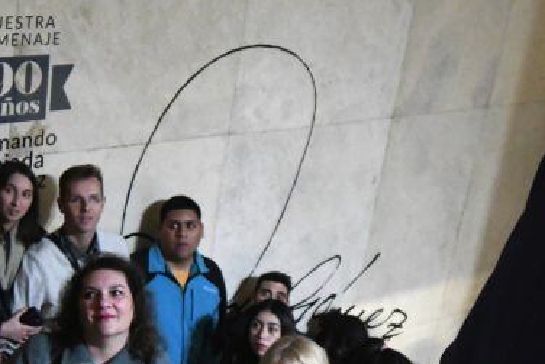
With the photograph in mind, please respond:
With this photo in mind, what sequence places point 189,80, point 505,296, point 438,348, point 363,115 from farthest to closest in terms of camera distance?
point 438,348, point 363,115, point 189,80, point 505,296

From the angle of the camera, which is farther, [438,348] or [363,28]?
[438,348]

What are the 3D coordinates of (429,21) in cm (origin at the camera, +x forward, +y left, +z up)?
(603, -90, 92)

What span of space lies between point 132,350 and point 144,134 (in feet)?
6.44

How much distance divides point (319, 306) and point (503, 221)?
1.79 m

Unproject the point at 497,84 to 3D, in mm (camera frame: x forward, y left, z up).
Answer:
(6615, -1427, 613)

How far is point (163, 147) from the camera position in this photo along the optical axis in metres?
4.99

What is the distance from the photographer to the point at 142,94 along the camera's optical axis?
4824 millimetres

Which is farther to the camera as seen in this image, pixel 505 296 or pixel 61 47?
pixel 61 47

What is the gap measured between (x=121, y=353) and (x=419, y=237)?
12.7 ft

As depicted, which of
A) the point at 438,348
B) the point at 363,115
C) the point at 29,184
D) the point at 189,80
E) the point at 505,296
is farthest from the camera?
the point at 438,348

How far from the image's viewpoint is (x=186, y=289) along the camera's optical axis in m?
4.76

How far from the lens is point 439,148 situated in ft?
21.2

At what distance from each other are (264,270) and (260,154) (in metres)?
0.68

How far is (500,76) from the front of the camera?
661 centimetres

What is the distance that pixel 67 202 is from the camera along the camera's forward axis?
427cm

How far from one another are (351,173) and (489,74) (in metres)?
1.20

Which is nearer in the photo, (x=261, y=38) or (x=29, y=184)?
(x=29, y=184)

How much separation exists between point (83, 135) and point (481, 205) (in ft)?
10.7

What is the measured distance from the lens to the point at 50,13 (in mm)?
4343

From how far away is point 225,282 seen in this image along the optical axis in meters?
5.54

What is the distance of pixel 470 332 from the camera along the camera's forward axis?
1.45 metres

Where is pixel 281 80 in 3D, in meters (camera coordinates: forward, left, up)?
(5.41, -0.05, 0.52)
